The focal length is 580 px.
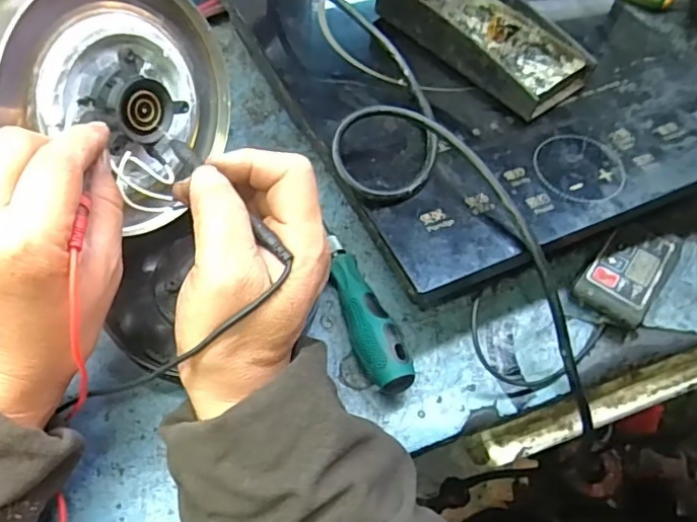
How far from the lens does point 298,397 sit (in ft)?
0.909

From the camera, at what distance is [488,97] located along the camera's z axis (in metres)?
0.439

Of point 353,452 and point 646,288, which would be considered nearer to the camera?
point 353,452

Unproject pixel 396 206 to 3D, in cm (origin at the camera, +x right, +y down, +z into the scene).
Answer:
(3.0, -3.6, 38.2)

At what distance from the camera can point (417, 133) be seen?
0.414 metres

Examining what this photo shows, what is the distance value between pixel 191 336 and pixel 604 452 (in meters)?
1.064

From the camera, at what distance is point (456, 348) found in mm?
399

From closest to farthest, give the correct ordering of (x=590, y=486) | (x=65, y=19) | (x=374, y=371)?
(x=65, y=19) → (x=374, y=371) → (x=590, y=486)

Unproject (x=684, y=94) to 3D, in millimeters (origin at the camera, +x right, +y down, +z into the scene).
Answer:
(244, -123, 457)

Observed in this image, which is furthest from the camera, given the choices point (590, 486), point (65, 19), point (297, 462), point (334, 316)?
point (590, 486)

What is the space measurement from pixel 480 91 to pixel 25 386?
1.187 ft

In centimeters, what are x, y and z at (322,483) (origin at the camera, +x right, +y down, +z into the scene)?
(-1.3, 10.4, 27.4)

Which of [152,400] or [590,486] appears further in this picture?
[590,486]

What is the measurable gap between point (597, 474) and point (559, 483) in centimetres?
6.7

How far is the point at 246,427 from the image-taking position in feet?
0.870

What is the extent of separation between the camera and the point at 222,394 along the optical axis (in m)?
0.280

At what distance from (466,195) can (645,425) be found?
0.976 meters

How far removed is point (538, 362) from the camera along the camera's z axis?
0.399m

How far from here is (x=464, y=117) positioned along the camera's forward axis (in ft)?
1.401

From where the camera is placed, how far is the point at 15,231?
0.227 metres

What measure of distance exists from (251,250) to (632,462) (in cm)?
114.6

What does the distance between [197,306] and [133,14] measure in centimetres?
18.7
